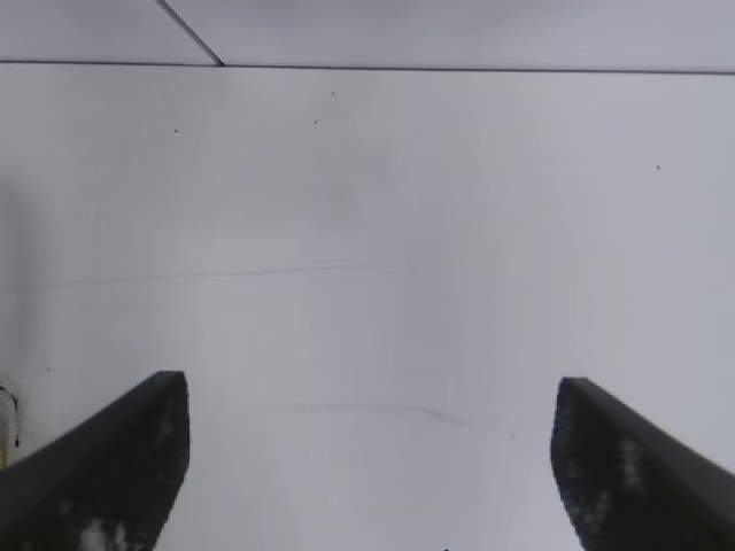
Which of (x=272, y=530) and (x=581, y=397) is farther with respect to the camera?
(x=272, y=530)

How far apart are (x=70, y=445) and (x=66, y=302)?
0.24 metres

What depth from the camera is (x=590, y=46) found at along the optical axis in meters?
0.29

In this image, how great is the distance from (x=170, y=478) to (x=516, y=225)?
0.718 ft

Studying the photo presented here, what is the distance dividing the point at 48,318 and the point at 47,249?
0.04 meters

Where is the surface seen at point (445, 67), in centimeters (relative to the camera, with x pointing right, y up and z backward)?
(3.8, 10.0, -30.2)

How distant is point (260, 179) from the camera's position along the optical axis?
302 millimetres

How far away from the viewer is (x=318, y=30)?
29.5cm

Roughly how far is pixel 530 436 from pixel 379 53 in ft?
0.67

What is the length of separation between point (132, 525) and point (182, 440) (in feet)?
0.07

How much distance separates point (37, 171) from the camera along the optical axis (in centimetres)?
30.9

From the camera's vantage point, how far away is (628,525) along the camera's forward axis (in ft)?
0.30

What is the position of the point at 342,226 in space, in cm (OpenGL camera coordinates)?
(-1.4, 1.8, -29.7)

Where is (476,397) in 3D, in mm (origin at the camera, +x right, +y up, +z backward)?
(51, -66, -286)

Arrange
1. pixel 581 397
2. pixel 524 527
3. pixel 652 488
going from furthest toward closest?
pixel 524 527, pixel 581 397, pixel 652 488

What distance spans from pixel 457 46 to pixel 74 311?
236mm

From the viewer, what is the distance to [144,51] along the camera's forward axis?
1.012 feet

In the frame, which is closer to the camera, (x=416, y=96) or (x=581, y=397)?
(x=581, y=397)

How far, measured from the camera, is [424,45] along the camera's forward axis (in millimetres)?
298

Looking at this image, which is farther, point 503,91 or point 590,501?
point 503,91

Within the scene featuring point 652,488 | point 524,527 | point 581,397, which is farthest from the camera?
point 524,527

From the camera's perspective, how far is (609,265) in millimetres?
287

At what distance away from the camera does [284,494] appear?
288 mm
